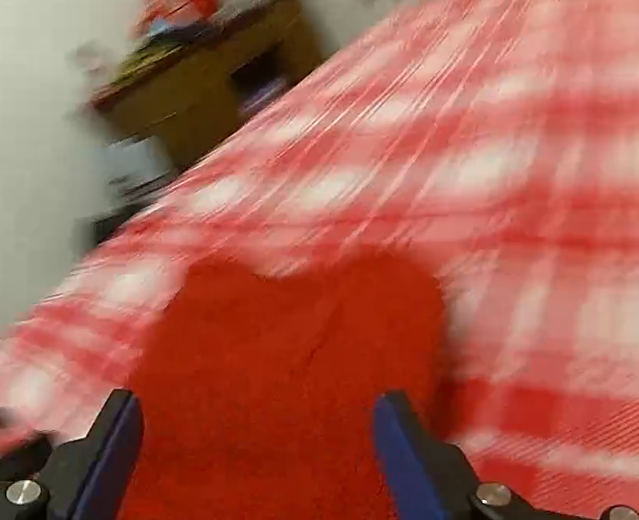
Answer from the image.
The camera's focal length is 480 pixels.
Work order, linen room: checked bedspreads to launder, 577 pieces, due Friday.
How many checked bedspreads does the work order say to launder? 577 pieces
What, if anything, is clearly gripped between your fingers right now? Nothing is clearly gripped; the fingers are apart, with a red cloth item between or beneath them.
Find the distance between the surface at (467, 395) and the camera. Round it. 0.21 m.
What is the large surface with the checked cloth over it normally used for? Sleeping or resting on
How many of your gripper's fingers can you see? There are two gripper fingers in view.
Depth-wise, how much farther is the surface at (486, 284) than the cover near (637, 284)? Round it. 0.05 m.
